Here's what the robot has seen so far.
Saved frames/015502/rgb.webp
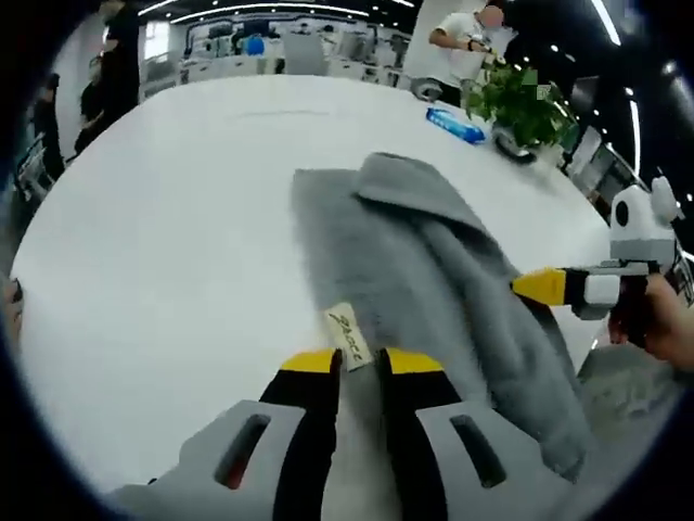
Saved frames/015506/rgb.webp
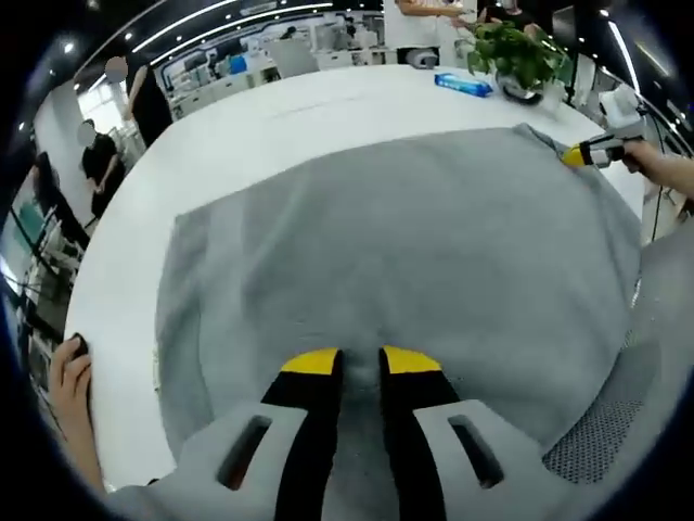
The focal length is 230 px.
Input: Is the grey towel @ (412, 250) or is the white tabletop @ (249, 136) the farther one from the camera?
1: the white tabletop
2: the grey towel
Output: 1: the white tabletop
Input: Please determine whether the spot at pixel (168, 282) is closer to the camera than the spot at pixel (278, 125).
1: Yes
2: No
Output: 1: Yes
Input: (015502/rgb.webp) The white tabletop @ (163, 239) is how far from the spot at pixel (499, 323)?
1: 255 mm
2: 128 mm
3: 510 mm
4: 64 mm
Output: 1: 255 mm
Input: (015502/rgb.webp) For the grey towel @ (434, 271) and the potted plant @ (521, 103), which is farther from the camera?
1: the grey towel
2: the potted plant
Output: 2: the potted plant
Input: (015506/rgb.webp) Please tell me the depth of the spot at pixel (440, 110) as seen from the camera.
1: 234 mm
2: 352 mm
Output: 2: 352 mm
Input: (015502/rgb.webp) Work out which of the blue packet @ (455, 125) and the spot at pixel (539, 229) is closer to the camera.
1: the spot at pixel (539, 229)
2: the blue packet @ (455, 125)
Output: 1: the spot at pixel (539, 229)
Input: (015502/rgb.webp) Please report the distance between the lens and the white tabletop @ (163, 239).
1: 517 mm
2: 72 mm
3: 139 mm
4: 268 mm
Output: 3: 139 mm
